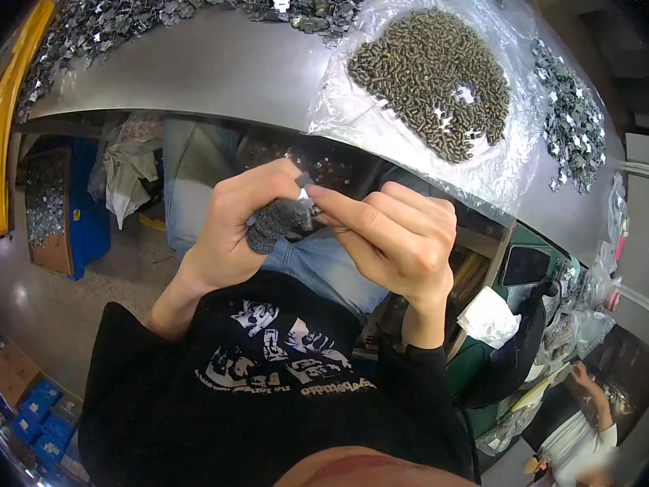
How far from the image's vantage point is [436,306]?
0.232 meters

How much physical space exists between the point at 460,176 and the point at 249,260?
0.274 meters

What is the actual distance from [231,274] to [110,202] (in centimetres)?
56.6

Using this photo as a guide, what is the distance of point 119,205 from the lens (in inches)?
18.76

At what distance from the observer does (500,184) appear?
295 millimetres

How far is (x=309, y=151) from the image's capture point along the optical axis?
974mm

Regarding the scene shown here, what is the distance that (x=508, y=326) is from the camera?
34.6 centimetres

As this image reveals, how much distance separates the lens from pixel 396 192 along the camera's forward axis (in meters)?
0.176

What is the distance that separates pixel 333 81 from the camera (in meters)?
0.240

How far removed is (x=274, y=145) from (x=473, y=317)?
0.894 metres

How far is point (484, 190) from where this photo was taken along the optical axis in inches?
11.55

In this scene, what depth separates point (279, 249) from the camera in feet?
1.547

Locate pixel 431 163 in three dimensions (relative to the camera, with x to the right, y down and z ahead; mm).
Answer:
(131, -99, 274)

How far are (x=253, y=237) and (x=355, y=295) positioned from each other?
353mm

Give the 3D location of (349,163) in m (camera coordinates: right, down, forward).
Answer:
(0.106, -0.333, 1.004)

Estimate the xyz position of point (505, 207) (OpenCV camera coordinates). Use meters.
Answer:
(0.278, -0.057, 0.306)

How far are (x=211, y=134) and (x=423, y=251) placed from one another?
1.391 ft
